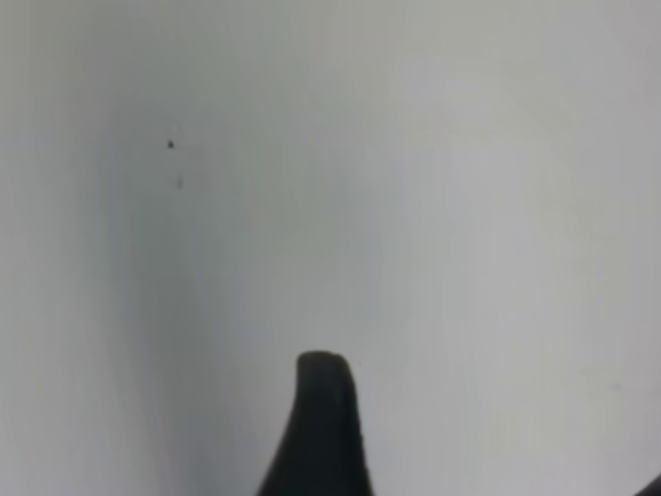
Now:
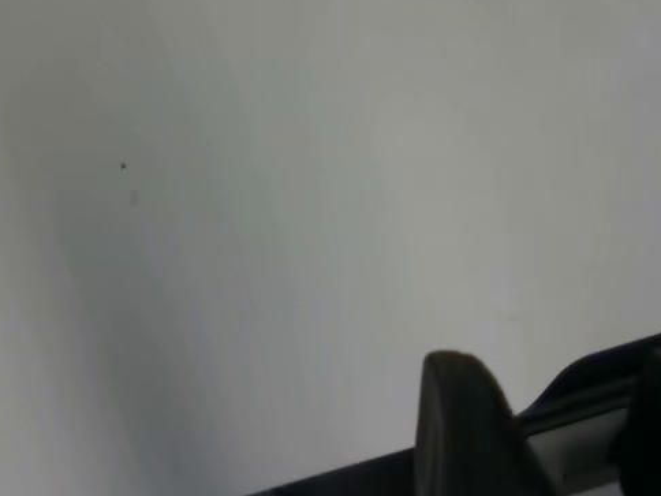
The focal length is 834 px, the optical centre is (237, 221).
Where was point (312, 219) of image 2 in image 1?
[393, 232]
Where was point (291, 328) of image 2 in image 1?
[350, 358]
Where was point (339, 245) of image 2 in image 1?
[421, 268]
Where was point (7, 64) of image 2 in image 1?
[52, 1]
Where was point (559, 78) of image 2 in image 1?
out of view
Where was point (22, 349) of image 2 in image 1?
[30, 338]
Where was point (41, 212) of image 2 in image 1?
[72, 182]
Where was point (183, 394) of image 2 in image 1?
[212, 417]
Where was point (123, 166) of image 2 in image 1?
[175, 139]
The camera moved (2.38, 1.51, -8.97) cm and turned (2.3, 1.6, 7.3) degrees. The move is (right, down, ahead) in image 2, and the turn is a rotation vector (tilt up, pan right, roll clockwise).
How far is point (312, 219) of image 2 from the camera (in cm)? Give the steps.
Match in image 1: (393, 232)
Lens distortion: small
With the camera's turn undone = (393, 232) rotated by (-2.3, -1.6, -7.3) degrees = (371, 247)
Parallax in x = 371 - 312 = 59 px
Pixels from centre = 371 - 237 = 134 px
Depth = (focal length · move right - pixels from centre · move ahead) / parallax = (834 · 2.38 - 134 · (-8.97)) / 59 = (1984.92 - (-1201.98)) / 59 = 3186.9 / 59 = 54.0 cm
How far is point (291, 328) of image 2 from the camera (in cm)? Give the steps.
Match in image 1: (350, 358)
Lens distortion: small
With the camera's turn undone = (350, 358) rotated by (-2.3, -1.6, -7.3) degrees = (346, 378)
Parallax in x = 346 - 291 = 55 px
Pixels from centre = 346 - 237 = 109 px
Depth = (focal length · move right - pixels from centre · move ahead) / parallax = (834 · 2.38 - 109 · (-8.97)) / 55 = (1984.92 - (-977.73)) / 55 = 2962.65 / 55 = 53.9 cm
